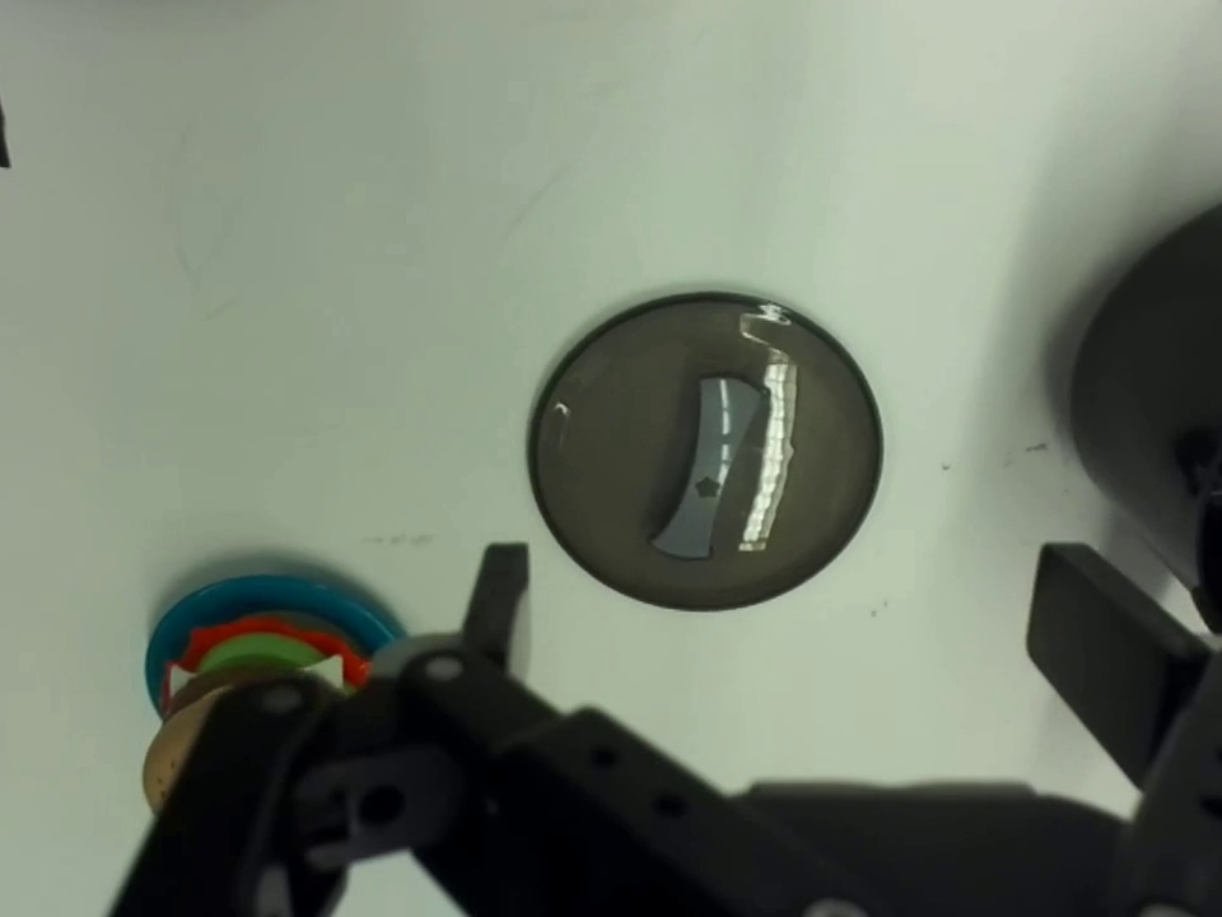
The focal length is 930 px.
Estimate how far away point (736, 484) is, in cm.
30.9
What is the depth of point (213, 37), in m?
0.260
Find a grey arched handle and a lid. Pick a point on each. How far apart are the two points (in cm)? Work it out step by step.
Grey arched handle: at (727, 396), depth ~ 29.6 cm
Lid: at (705, 450), depth ~ 30.4 cm
Gap across the image ~ 1.8 cm
Depth gap = 30.4 - 29.6 = 0.8 cm
Straight-line distance = sqrt(gap across the image**2 + depth gap**2) = sqrt(1.8**2 + 0.8**2) = 2.0 cm
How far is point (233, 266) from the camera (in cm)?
28.6
